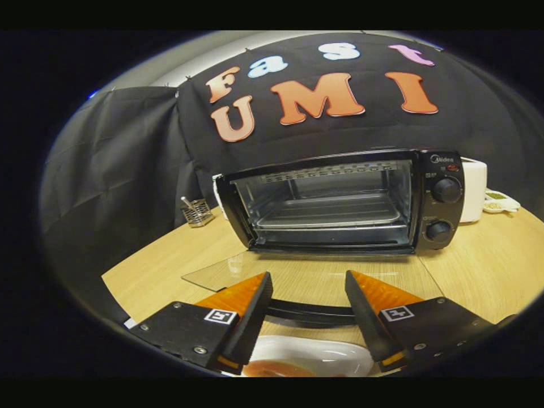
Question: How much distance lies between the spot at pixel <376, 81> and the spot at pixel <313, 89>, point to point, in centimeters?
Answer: About 31.5 cm

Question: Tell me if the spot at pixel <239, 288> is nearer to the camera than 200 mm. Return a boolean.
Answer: True

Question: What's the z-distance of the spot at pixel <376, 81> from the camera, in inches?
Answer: About 22.3 in

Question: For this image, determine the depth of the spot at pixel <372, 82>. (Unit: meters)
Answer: About 0.581 m

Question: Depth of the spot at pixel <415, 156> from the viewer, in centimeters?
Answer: About 16.2 cm

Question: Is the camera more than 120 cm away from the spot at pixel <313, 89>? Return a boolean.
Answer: False

